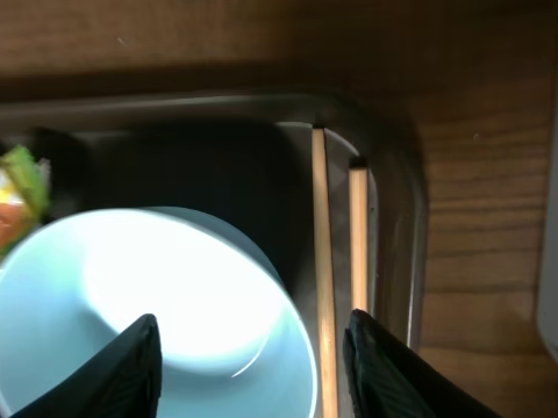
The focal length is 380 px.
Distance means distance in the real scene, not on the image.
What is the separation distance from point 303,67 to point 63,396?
5.15 inches

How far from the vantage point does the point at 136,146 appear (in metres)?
0.155

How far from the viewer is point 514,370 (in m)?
0.176

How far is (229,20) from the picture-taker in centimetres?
14.4

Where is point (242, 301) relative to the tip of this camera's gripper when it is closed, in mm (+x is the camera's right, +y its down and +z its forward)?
(-8, 7, 76)

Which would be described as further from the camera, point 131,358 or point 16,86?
point 16,86

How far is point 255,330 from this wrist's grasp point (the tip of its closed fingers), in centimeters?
8.2

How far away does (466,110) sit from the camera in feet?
0.488

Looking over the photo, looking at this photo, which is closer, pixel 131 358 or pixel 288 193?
pixel 131 358

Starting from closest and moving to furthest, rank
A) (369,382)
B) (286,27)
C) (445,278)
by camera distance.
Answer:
(369,382), (286,27), (445,278)

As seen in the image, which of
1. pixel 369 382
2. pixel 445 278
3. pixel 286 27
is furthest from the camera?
pixel 445 278

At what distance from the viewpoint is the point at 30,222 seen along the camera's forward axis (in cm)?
14.3

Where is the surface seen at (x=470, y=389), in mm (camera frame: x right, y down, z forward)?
(87, 83, 179)

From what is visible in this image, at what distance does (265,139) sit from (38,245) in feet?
0.298

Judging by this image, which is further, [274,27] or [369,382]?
[274,27]

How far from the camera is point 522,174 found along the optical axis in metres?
0.154

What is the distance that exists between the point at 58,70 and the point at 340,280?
15.0cm

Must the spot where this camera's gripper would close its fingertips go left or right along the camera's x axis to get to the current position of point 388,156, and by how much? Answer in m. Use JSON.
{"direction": "right", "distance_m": 0.051}

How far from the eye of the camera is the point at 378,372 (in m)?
0.068

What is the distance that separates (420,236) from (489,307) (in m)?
0.045

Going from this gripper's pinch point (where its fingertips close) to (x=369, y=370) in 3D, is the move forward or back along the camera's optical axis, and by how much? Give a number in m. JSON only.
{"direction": "back", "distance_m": 0.024}

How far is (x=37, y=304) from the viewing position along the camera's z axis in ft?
0.460

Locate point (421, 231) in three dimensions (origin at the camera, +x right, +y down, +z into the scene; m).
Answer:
(0.058, 0.009, 0.161)

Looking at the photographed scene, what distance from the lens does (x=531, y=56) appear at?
143 millimetres

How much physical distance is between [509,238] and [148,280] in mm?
155

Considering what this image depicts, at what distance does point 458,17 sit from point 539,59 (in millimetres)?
33

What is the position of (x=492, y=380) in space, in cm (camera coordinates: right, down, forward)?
(9.5, 7.7, 17.8)
